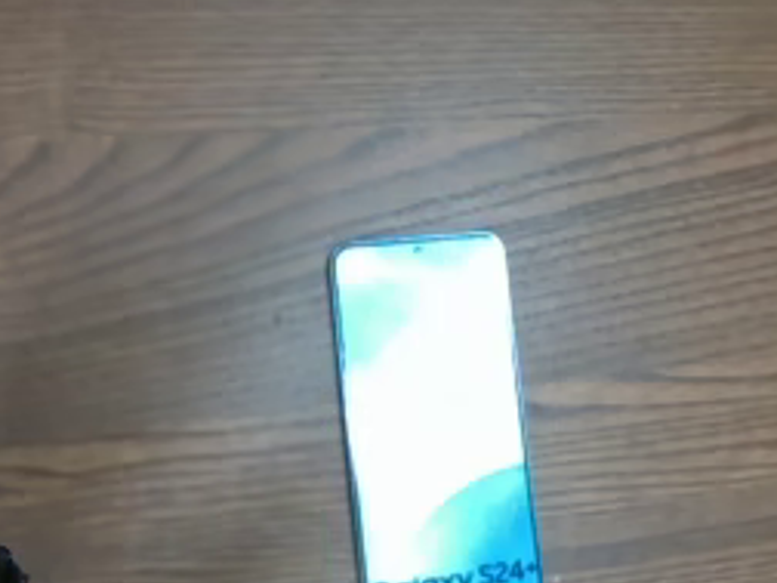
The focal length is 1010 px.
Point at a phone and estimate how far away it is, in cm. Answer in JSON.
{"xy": [433, 396], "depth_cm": 42.4}
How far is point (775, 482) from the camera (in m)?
0.468
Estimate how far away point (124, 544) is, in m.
0.392
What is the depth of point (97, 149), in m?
0.414
